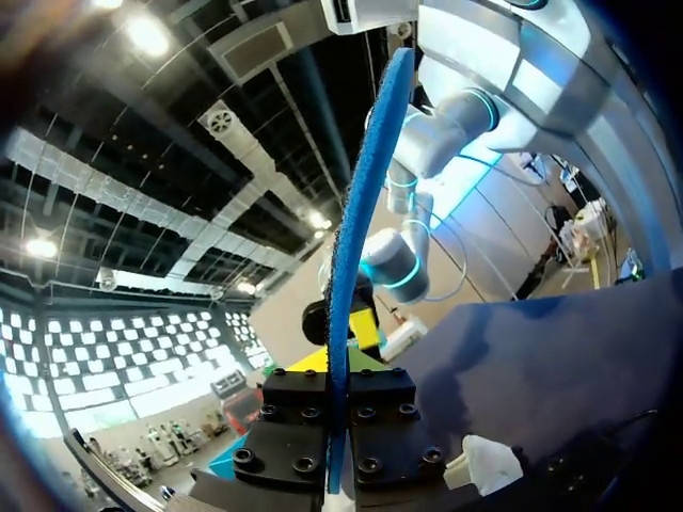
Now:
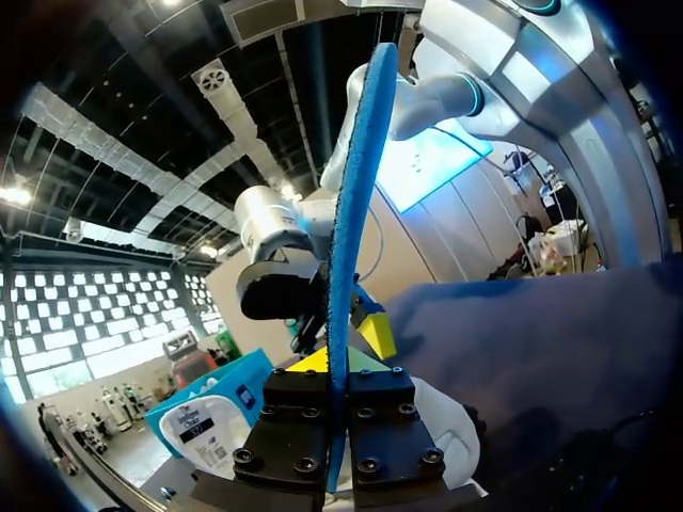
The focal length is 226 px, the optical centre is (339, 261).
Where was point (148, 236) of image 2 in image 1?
[184, 279]
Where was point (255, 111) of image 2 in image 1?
[269, 146]
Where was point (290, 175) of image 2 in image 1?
[316, 203]
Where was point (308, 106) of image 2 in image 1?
[320, 132]
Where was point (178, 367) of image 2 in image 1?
[228, 405]
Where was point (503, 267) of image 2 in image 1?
[539, 263]
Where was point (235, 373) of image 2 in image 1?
hidden
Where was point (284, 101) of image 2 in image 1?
[294, 131]
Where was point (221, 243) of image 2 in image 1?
[258, 279]
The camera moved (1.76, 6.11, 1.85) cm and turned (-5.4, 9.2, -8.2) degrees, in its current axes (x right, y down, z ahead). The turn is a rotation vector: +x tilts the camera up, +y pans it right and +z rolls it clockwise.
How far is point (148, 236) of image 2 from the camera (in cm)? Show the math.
In image 1: (184, 279)
Lens distortion: too large to triangulate
Depth ≈ 543.6 cm
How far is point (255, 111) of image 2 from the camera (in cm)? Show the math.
In image 1: (269, 146)
Lens distortion: too large to triangulate
Depth ≈ 450.6 cm
